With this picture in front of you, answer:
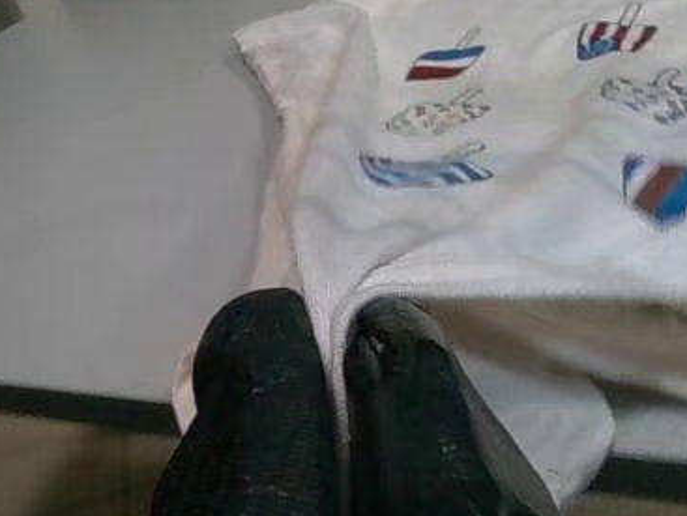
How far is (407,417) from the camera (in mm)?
68

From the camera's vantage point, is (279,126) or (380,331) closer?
(380,331)

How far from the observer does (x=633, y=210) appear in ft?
0.77

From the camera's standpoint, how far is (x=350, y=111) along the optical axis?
0.37m

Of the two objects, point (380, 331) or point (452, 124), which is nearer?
point (380, 331)

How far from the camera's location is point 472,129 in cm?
33.8

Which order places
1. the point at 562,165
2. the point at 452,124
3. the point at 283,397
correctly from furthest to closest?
the point at 452,124, the point at 562,165, the point at 283,397

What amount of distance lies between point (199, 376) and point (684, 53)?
1.127ft

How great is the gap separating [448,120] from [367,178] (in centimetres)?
7.7

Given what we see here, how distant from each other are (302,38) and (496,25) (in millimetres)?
120

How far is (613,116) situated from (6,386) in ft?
0.83

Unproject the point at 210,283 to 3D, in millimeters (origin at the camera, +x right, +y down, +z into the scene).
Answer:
(-53, 10, 293)

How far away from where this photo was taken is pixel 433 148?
1.073 feet

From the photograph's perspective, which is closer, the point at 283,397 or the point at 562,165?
the point at 283,397

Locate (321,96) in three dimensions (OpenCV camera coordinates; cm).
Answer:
(-1.3, -8.5, 40.4)

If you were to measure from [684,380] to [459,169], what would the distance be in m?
0.13

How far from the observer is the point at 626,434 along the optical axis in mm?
188

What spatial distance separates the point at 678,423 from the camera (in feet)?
0.63

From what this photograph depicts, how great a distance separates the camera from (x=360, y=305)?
90 millimetres

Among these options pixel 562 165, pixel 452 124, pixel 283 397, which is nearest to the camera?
pixel 283 397

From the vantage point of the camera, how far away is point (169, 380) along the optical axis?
0.25 metres

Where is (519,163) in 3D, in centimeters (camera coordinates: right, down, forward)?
(6.5, -3.5, 29.2)

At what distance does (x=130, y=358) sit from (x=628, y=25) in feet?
1.00
